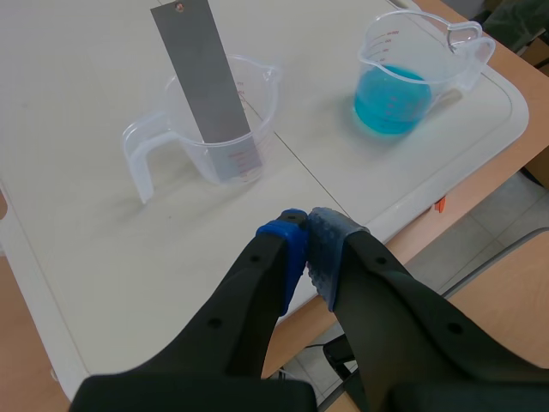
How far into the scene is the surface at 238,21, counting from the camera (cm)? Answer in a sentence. The surface at 238,21 sits 42.1 centimetres from the camera.
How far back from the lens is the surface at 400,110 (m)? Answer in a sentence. The estimated depth of the surface at 400,110 from the camera is 0.322 metres.
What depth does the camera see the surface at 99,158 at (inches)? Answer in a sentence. The camera sees the surface at 99,158 at a depth of 13.2 inches.
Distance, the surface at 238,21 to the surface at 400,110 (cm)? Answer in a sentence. A straight line from the surface at 238,21 to the surface at 400,110 would be 24.0 centimetres long.
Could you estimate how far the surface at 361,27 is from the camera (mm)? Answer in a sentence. Measured from the camera, the surface at 361,27 is 424 millimetres away.
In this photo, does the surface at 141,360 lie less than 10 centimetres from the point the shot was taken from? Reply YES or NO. NO
